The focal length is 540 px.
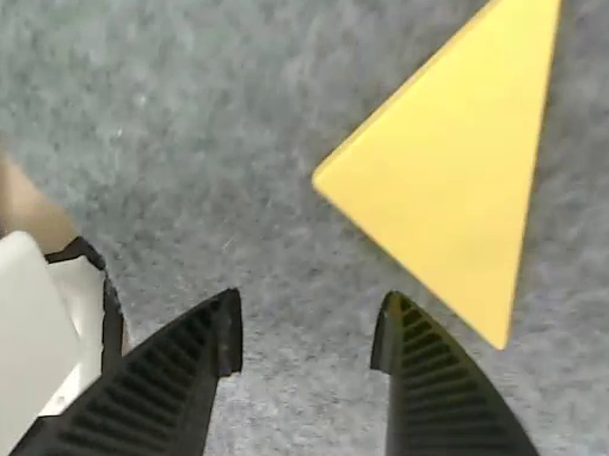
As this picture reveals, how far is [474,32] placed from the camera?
0.389 feet

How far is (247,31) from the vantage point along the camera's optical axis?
0.128 m

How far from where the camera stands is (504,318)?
0.152 metres

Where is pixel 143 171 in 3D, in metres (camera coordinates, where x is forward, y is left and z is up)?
(0.150, 0.045, 0.016)

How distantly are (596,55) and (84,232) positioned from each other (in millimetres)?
143

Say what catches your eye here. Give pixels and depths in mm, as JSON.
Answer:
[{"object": "yellow triangle", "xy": [454, 174], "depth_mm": 135}]

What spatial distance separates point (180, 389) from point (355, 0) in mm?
91

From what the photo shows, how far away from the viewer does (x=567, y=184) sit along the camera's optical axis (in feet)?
0.451

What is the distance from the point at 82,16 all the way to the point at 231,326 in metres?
0.086

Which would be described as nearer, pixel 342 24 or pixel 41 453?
pixel 41 453

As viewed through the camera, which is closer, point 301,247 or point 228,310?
point 228,310

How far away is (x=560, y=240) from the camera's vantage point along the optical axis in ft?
0.475

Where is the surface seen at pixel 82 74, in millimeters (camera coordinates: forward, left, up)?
(139, 58, 40)

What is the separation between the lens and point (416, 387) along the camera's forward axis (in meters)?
0.097

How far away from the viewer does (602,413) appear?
0.556 ft

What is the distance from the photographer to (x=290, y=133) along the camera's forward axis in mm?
138

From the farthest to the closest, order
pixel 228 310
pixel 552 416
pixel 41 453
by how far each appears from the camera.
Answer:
pixel 552 416, pixel 228 310, pixel 41 453
